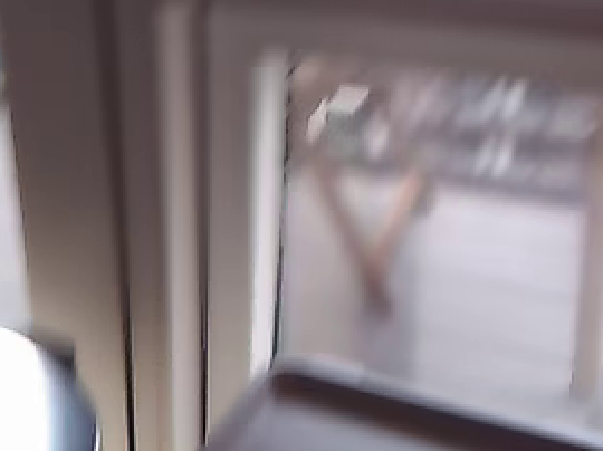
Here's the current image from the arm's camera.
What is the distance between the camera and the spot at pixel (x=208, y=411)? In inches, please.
36.4 inches.
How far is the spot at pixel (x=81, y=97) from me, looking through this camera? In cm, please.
78.4 centimetres.
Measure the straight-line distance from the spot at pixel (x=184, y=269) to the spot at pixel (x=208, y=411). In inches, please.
6.3 inches.
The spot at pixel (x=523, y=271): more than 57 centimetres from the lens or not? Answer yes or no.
Yes.
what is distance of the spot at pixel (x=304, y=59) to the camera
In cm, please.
76.2 centimetres.
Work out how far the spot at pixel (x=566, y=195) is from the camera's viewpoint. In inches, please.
32.3 inches.
